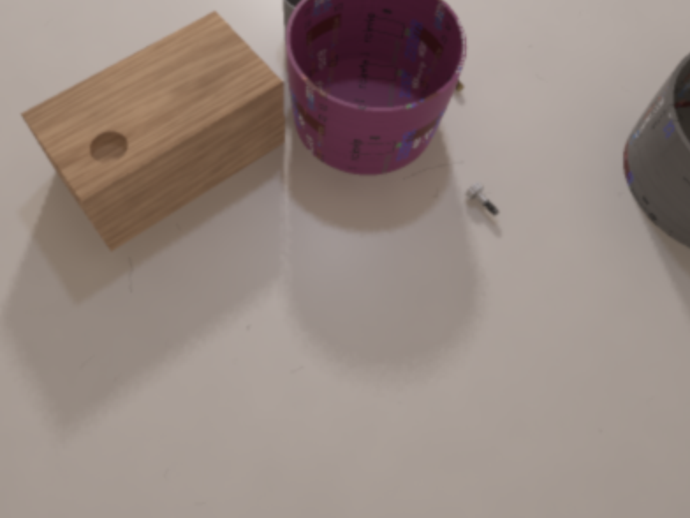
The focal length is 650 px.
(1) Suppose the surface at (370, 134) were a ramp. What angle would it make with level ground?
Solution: 88°
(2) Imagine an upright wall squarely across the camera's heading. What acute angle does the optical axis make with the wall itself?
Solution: 24°
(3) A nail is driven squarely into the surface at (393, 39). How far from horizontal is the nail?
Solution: 5°
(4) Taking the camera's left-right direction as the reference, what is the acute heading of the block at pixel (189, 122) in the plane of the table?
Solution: 39°
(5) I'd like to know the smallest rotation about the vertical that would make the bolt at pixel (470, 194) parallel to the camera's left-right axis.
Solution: 53°
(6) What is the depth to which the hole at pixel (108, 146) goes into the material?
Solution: 0.008 meters
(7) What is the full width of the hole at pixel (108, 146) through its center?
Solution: 0.021 meters
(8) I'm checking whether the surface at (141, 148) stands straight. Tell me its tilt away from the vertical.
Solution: 90°
